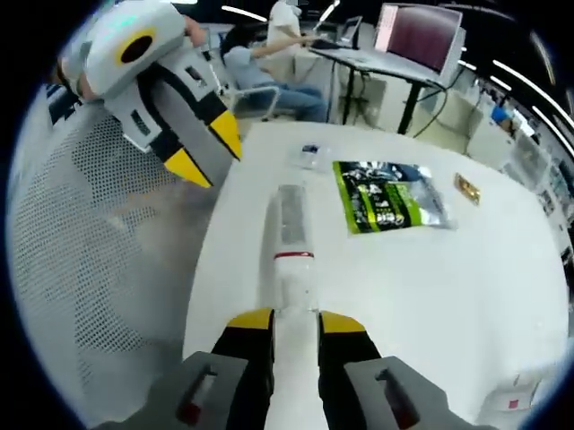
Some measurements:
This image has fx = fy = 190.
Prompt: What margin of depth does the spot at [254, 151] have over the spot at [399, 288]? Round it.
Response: 4 in

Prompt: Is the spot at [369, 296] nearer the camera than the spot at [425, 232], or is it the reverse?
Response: the spot at [369, 296]

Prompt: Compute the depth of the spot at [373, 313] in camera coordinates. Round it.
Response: 5 in

